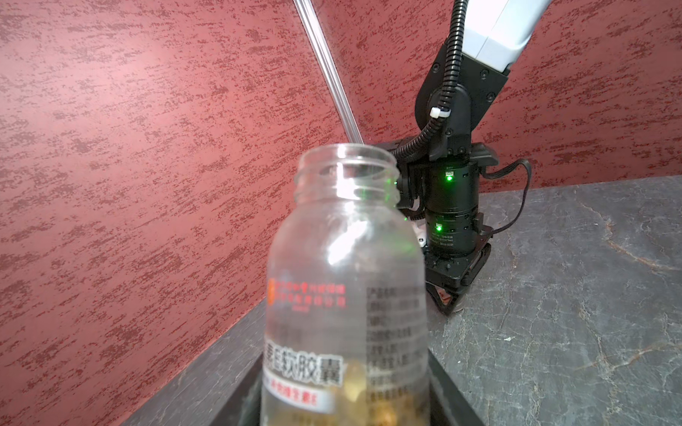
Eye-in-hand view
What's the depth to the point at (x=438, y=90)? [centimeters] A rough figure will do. 21
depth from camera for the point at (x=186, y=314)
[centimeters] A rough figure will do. 56
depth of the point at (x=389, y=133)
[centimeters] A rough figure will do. 81
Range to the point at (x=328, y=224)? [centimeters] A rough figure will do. 7
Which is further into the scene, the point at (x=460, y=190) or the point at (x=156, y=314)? point at (x=156, y=314)
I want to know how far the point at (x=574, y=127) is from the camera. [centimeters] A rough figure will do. 51
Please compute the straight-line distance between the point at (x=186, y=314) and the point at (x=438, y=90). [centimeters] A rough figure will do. 62
